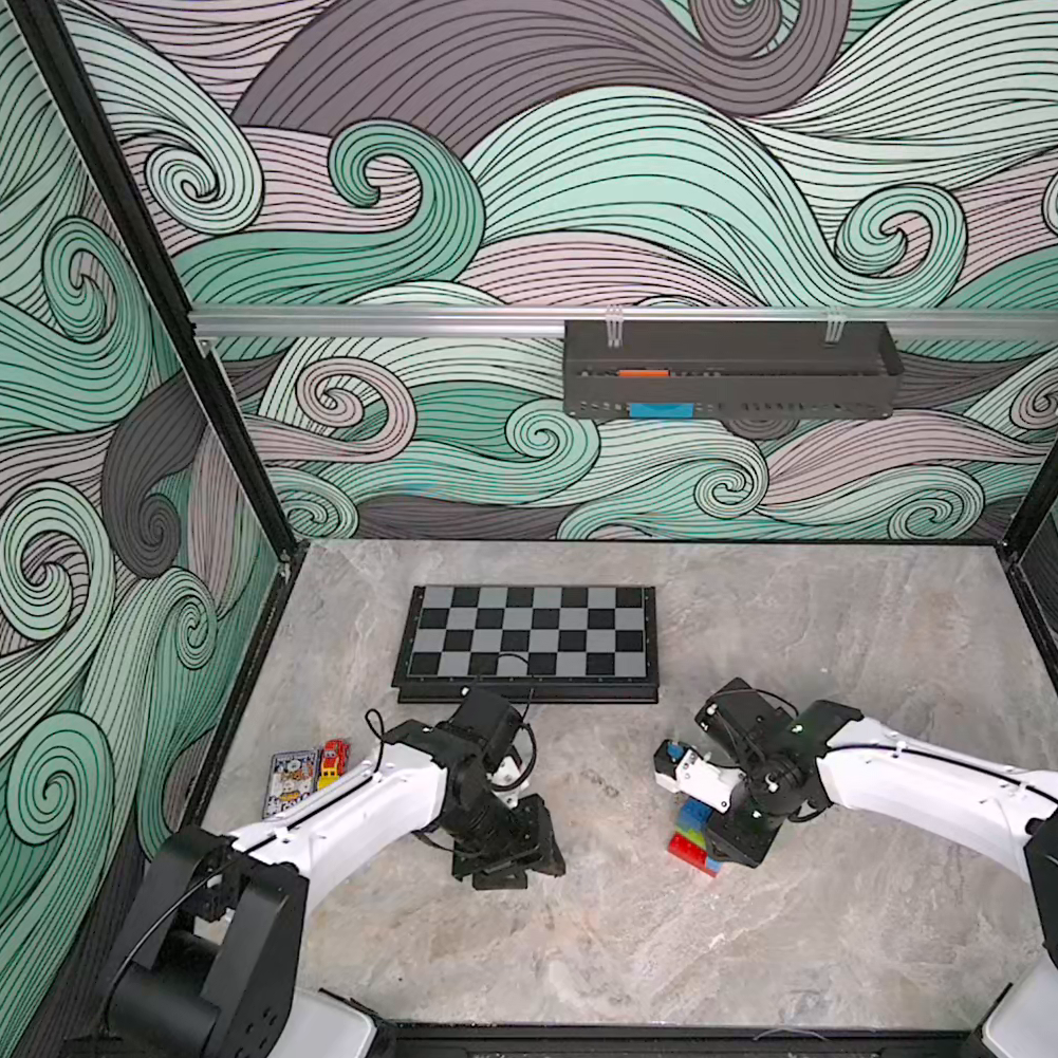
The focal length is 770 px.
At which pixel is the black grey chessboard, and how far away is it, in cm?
(572, 644), 105.7 cm
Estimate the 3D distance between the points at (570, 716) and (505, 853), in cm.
29.3
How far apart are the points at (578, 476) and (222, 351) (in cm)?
51.2
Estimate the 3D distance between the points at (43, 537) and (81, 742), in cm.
21.7
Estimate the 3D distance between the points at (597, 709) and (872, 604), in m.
0.455
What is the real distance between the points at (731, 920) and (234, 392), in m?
0.948
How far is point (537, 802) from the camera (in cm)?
78.4
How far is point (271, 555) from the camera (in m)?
1.249
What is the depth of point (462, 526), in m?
1.244
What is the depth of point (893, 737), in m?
0.603
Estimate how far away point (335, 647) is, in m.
1.112
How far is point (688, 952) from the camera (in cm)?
83.6
